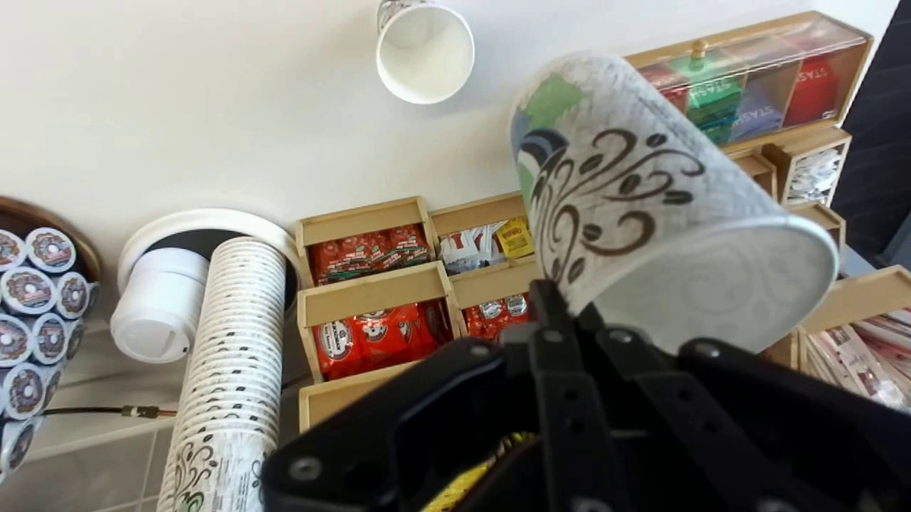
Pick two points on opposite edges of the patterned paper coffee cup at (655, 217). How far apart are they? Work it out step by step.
Actual size ≈ 6.4 cm
Endpoints: (573, 315), (716, 146)
Size in the image = √((716 − 573)² + (315 − 146)²) = 221 px
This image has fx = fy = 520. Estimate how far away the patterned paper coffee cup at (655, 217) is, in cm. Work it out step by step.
Depth = focal length × actual size ÷ size in the image = 520 × 6.4 ÷ 221 = 15.1 cm
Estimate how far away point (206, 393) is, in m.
0.486
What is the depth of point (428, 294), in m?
0.577
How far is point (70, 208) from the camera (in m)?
0.593
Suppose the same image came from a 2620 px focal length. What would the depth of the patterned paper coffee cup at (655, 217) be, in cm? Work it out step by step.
Depth = focal length × actual size ÷ size in the image = 2620 × 6.4 ÷ 221 = 75.9 cm
